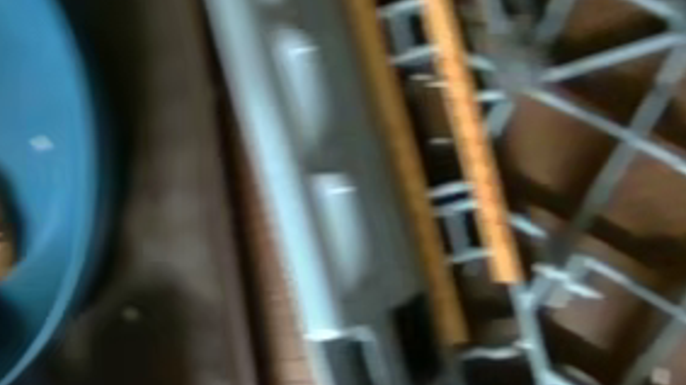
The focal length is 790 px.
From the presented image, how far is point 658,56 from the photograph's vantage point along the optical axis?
0.24 meters

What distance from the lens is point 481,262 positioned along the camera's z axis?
255 millimetres

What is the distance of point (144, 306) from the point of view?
0.30m

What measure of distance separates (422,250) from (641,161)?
0.07 m

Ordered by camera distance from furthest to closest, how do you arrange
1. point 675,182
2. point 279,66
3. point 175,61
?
1. point 175,61
2. point 675,182
3. point 279,66

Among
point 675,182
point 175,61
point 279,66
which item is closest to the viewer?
point 279,66

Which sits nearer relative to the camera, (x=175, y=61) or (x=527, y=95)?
(x=527, y=95)

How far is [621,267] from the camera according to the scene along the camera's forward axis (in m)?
0.25

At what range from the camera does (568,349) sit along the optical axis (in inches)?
10.24

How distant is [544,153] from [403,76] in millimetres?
52

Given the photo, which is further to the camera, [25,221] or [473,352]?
[25,221]

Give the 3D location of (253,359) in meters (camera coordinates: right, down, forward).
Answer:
(-0.034, 0.062, 0.289)

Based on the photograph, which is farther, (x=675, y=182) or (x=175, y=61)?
(x=175, y=61)

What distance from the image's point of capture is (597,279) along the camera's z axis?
256mm

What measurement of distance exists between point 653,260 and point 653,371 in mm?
36

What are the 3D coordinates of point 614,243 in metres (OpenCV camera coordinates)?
(0.085, 0.016, 0.254)

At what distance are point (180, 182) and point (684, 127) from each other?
0.565 feet

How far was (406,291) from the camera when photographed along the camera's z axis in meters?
0.23

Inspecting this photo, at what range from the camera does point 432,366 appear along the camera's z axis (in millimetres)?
244

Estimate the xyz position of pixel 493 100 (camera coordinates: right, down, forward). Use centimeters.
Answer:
(4.6, -2.8, 25.1)

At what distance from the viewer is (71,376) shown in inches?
12.12

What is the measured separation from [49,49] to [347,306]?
182 mm

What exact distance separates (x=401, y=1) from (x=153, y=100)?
10.1cm
